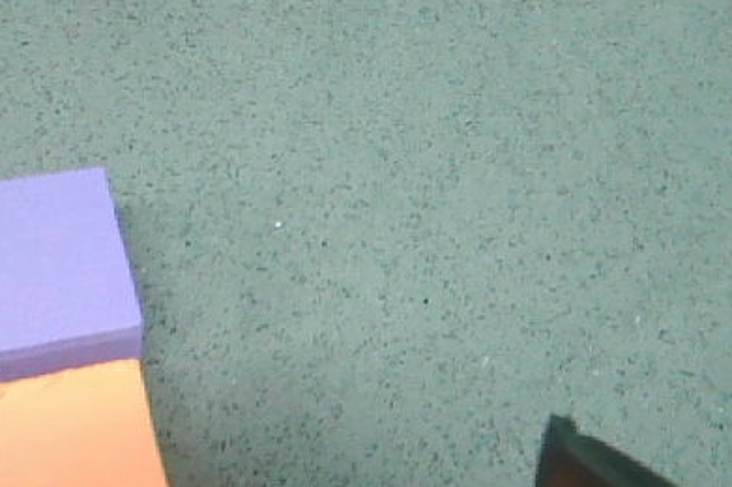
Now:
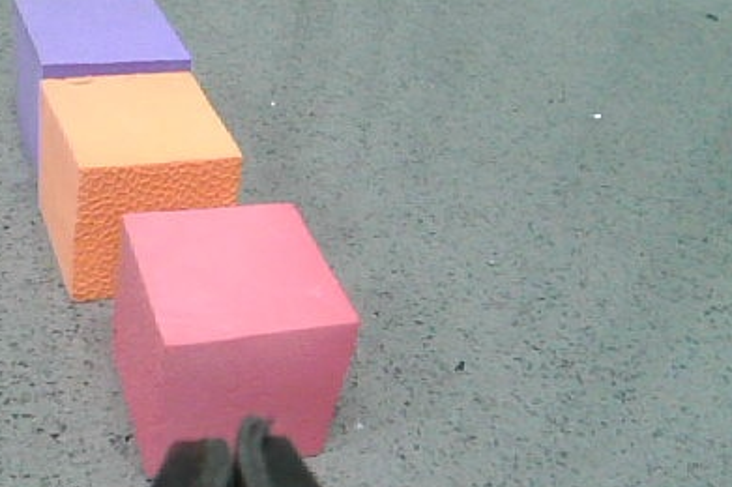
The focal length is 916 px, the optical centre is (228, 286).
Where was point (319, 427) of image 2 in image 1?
out of view
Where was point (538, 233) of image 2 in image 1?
hidden
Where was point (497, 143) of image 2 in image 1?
[558, 287]
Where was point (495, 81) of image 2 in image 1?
[576, 155]
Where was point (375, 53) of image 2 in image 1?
[424, 103]
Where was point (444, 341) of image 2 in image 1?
out of view
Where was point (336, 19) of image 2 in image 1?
[381, 31]
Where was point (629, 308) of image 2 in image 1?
out of view
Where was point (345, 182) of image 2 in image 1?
[350, 383]
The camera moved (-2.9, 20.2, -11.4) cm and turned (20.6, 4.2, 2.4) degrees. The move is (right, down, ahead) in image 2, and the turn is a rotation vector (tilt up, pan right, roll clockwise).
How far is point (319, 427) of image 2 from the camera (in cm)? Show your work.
Match in image 1: out of view, so can't triangulate
Depth by eye ≈ 28.8 cm
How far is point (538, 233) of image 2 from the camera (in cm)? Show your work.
Match in image 1: hidden, so can't triangulate
Depth by eye ≈ 41.4 cm
